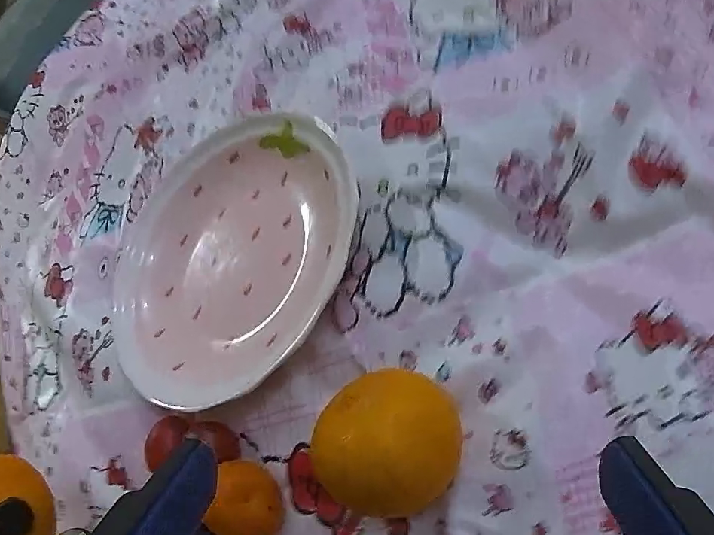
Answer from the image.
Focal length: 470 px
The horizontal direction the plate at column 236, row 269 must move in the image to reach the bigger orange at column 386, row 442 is right.
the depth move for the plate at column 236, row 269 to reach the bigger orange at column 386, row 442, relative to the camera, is closer
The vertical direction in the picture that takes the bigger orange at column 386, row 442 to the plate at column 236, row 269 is up.
